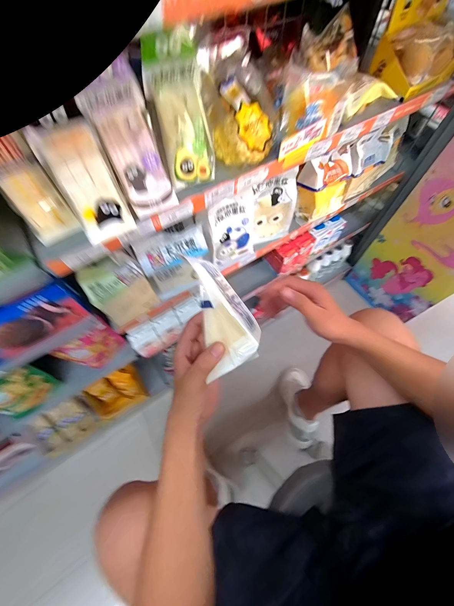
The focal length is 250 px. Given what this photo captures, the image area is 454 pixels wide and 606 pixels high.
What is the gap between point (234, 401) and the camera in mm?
989

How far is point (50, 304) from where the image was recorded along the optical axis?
1.244ft

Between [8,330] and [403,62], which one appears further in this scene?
[403,62]

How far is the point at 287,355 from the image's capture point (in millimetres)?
1009

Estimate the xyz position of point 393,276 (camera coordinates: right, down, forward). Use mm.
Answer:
(652, -103, 962)

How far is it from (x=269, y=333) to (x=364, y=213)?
65.2cm

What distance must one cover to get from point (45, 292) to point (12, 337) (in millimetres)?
95

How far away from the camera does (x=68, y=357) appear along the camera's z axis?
55.3 cm

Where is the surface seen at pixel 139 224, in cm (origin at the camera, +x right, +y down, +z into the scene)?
(-12.4, -11.1, 34.7)

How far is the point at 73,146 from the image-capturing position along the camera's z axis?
29.4 cm

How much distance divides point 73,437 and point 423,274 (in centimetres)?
128.4

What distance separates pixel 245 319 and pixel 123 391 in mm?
645

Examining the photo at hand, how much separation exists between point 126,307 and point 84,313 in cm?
7.8

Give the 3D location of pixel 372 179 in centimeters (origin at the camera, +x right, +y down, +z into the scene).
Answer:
(40.7, -34.6, 68.7)

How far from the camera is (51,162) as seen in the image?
0.29 meters

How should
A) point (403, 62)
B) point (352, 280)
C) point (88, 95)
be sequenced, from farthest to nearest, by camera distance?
point (352, 280), point (403, 62), point (88, 95)

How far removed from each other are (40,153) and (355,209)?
1.12m

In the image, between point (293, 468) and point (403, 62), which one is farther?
point (293, 468)

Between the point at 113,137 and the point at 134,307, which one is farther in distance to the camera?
the point at 134,307

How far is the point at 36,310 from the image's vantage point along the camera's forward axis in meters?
0.37

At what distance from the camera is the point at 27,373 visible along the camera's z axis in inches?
20.43

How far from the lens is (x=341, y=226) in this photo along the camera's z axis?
81.0 cm

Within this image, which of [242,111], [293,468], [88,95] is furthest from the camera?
[293,468]
